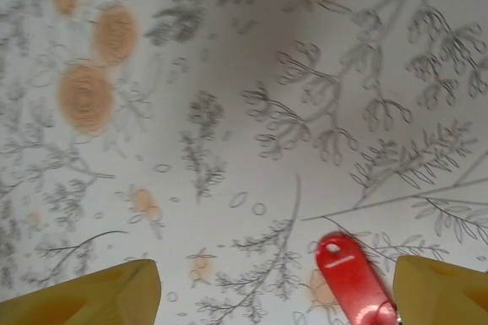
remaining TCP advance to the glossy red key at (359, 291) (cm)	3.4
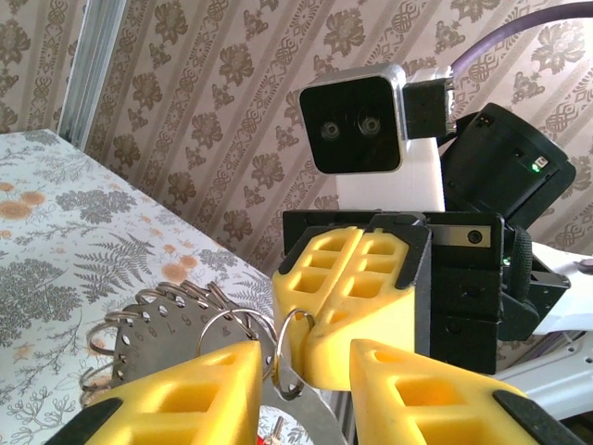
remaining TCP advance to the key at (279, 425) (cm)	22.5
